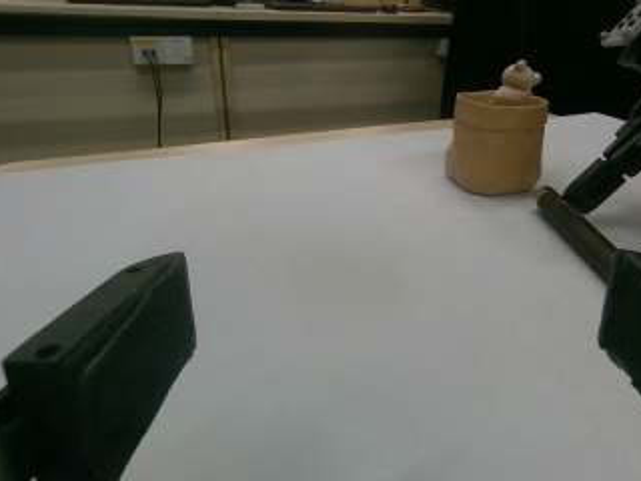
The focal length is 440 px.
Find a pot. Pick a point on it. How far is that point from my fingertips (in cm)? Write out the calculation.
Where the fingertips would meet: pixel (390, 269), depth ≈ 11.4 cm
Pot: pixel (497, 145), depth ≈ 35.5 cm
Forward = object depth - fingertip depth = 35.5 - 11.4 = 24.1 cm
Right of the fingertips ≈ 10.9 cm
Down from the fingertips ≈ -8.6 cm
Distance = √(forward² + right² + down²) = √(24.1² + 10.9² + (-8.6)²) = 27.8 cm
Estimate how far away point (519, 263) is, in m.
0.29
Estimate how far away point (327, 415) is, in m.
0.18
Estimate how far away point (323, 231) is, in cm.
31.2
